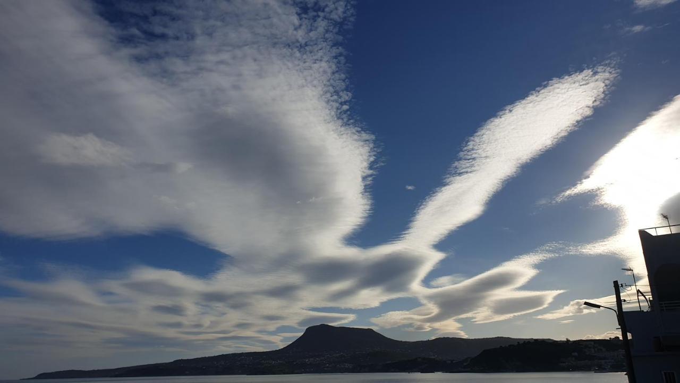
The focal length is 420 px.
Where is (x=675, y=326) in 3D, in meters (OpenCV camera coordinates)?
(27.33, 11.01, 34.25)

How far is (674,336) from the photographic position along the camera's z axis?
33906 millimetres

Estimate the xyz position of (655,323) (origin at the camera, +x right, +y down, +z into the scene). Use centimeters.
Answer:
(2626, 1098, 3497)

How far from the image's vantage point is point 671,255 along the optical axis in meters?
36.1

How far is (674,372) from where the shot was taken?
33469 millimetres

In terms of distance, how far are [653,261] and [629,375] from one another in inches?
469

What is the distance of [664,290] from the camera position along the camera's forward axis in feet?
121

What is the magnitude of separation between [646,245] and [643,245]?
20cm

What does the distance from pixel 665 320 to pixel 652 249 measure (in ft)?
19.4

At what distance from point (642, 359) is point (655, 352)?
44.7 inches

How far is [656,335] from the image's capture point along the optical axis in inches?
1367

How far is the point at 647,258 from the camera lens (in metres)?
36.8

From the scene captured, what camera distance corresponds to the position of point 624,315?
36.7 metres

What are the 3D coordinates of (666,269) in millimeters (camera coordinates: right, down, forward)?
(28432, 6767, 36562)

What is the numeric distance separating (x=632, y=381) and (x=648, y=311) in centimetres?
827

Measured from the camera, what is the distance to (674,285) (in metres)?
36.7

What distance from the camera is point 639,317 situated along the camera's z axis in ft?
117

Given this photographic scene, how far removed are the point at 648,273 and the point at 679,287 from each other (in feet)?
9.33
